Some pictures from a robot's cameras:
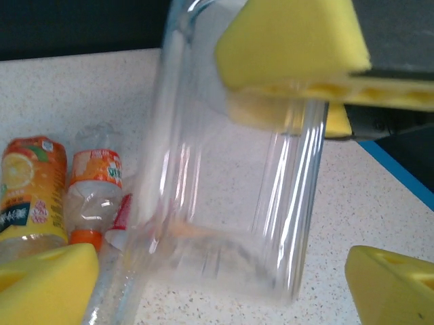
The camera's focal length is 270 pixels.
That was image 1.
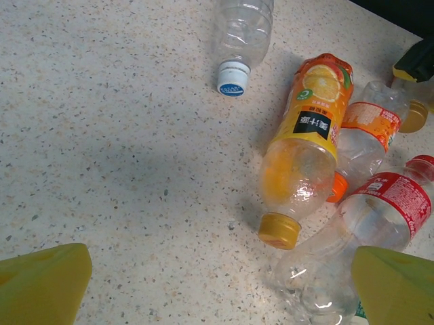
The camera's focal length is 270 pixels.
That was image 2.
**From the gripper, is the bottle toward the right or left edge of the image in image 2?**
right

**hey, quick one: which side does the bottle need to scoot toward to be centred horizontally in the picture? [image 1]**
right

